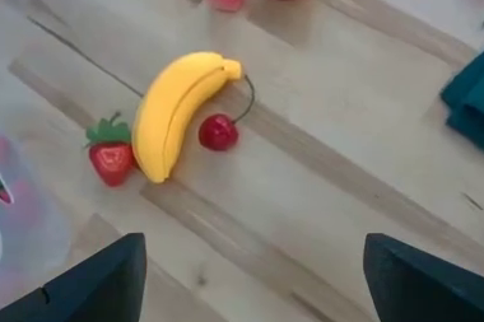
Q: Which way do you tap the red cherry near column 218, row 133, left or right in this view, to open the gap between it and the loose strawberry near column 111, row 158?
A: right
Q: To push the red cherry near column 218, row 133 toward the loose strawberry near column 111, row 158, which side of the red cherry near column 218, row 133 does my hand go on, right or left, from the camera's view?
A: right
